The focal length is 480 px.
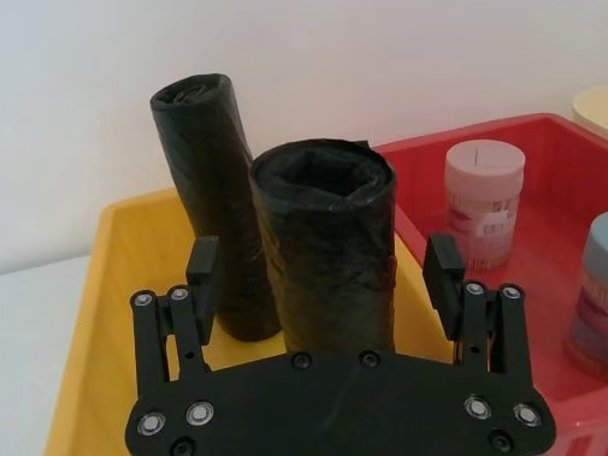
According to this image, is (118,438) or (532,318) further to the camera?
(532,318)

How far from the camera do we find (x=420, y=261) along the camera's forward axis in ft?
0.85

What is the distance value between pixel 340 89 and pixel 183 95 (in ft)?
0.59

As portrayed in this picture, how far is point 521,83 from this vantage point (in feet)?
1.44

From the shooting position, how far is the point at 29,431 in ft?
0.97

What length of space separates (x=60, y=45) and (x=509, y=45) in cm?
37.0

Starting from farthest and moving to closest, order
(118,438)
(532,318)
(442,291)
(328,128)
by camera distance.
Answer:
(328,128) > (532,318) > (118,438) > (442,291)

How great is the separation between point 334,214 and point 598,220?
0.19 metres

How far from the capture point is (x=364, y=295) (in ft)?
0.50

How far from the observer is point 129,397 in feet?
0.91

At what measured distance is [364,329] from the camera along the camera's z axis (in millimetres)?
161

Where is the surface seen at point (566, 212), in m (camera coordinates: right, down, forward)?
(0.222, -0.013, 0.395)

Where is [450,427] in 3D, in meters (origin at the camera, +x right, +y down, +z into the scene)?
(0.032, 0.043, 0.102)

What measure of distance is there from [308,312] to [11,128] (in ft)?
1.08

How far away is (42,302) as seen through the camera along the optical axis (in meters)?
0.40

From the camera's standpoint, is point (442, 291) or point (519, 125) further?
point (519, 125)

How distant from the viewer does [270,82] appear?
15.03 inches

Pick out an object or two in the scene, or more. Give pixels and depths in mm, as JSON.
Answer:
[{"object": "garbage bag", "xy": [323, 221], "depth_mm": 132}]
